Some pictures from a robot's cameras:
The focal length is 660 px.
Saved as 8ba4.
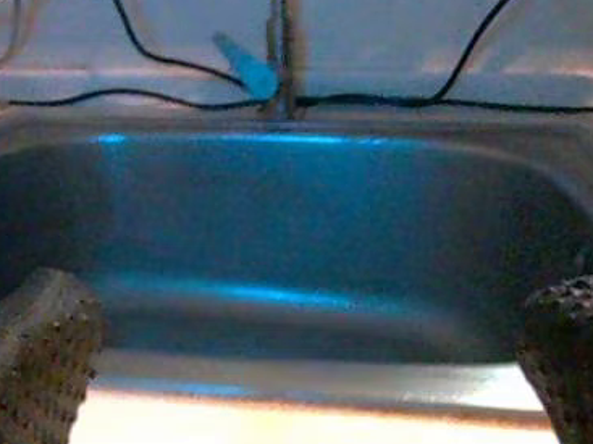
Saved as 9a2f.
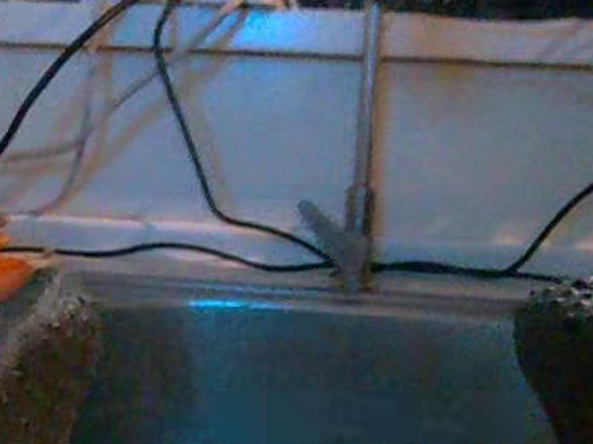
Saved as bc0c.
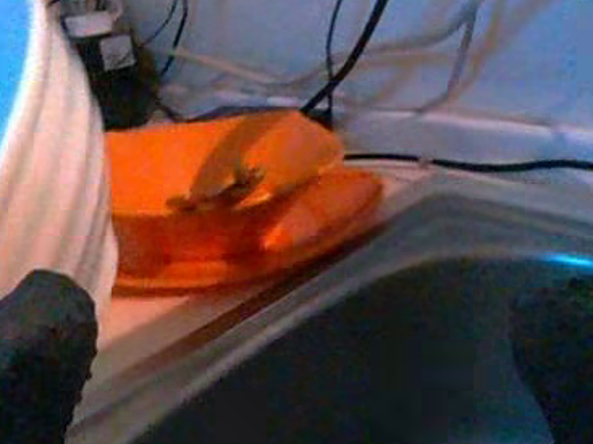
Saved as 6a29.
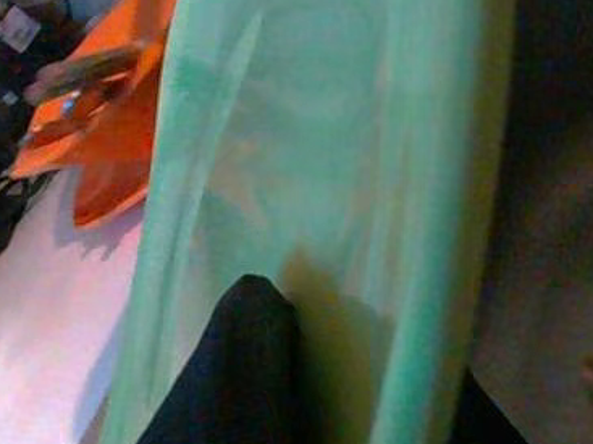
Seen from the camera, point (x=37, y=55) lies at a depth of 67.8 centimetres.
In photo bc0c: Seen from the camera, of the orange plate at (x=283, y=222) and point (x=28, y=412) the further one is the orange plate at (x=283, y=222).
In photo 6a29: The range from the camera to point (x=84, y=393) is 30.2 centimetres.
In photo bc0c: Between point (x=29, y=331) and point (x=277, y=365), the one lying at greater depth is point (x=277, y=365).
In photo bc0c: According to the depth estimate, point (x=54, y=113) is 14.5 centimetres from the camera.
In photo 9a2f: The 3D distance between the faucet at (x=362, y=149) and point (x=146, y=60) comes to 21.3 centimetres.
